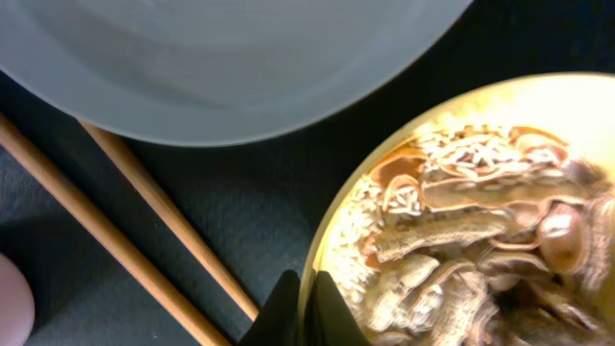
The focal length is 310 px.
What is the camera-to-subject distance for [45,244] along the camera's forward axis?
0.426ft

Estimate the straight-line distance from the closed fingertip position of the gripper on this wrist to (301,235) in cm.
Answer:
2.8

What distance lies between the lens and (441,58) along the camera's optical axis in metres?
0.10

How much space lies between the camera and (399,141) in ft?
0.31

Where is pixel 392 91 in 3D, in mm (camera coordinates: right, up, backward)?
(30, 28, -108)

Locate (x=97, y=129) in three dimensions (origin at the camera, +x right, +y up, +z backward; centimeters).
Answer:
(-7.6, 1.6, -11.4)

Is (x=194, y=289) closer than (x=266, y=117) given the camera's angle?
No

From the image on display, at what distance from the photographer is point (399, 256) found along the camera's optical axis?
0.10m

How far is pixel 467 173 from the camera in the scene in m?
0.09

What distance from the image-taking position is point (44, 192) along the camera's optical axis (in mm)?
125

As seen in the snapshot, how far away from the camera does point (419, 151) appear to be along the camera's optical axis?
3.71 inches

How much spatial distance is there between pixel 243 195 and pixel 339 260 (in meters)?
0.04

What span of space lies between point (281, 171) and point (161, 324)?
86 millimetres

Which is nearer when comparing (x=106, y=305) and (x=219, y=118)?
(x=219, y=118)

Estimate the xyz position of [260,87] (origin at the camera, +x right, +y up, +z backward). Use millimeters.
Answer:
(-15, 29, -106)

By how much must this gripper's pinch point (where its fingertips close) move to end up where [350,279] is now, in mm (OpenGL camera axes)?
(15, 0, -7)

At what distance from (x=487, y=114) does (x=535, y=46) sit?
3.6 centimetres

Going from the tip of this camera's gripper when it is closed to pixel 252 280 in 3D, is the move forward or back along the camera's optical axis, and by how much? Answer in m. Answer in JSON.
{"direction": "forward", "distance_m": 0.031}

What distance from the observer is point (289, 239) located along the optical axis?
121 mm

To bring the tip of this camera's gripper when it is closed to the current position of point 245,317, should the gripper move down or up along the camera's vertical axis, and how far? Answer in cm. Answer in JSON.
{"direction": "down", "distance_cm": 2.6}

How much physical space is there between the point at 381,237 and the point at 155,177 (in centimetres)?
8.7

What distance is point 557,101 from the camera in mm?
88

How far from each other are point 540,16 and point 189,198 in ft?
0.45

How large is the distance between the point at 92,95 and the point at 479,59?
129mm

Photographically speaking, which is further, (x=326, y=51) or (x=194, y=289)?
(x=194, y=289)
